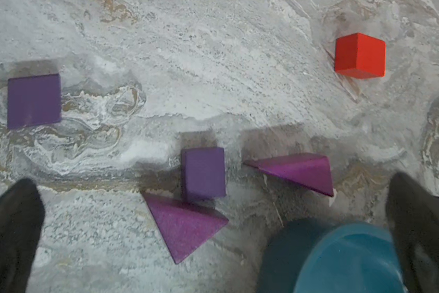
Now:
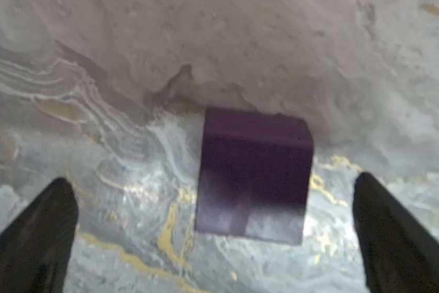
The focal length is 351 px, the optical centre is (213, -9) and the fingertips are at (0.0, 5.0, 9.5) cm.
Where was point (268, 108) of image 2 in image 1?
[42, 74]
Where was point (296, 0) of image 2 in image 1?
[49, 26]
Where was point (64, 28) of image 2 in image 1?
out of view
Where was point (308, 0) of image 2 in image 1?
[54, 26]
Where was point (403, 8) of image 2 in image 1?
[94, 22]
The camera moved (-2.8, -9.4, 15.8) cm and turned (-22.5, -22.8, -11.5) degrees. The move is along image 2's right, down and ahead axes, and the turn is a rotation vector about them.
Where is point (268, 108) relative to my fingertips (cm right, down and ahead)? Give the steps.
In image 1: (42, 74)
Lens distortion: small
Corrected for the turn = (42, 74) rotated by (22.5, 22.8, 11.5) degrees = (196, -87)
Disparity in y = -87 - 108 = -195 px
Pixels from centre = -87 - (-9) = -78 px
Depth = (focal length * move down - pixels from centre * move ahead) / disparity = (351 * (-9.4) - (-78) * 15.8) / (-195) = (-3299.4 - (-1232.4)) / (-195) = -2067 / (-195) = 10.6 cm
Right of the camera ~ 1.6 cm
Down from the camera ~ 3.3 cm
From the fingertips = (right, down, depth) - fingertips = (1.6, 3.3, 10.6) - (0.0, 5.0, 9.5) = (1.6, -1.7, 1.1) cm
If I closed now, would that point be between the fingertips? no
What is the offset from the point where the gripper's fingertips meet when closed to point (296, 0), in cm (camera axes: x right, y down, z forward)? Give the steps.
In image 1: (49, 26)
Lens distortion: small
Corrected for the turn = (49, 26) rotated by (22.5, 22.8, 11.5) degrees = (206, -131)
Disparity in y = -131 - 0 = -131 px
Pixels from centre = -131 - (-9) = -122 px
Depth = (focal length * move down - pixels from centre * move ahead) / disparity = (351 * (-9.4) - (-122) * 15.8) / (-131) = (-3299.4 - (-1927.6)) / (-131) = -1371.8 / (-131) = 10.5 cm
Right of the camera = (x - centre x) * depth / focal length = (296 - 213) * 10.5 / 351 = 2.5 cm
Down from the camera = (y - centre y) * depth / focal length = (0 - (-9)) * 10.5 / 351 = 0.3 cm
From the fingertips = (right, down, depth) - fingertips = (2.5, 0.3, 10.5) - (0.0, 5.0, 9.5) = (2.5, -4.7, 1.0) cm
If I closed now, would that point be between the fingertips? no
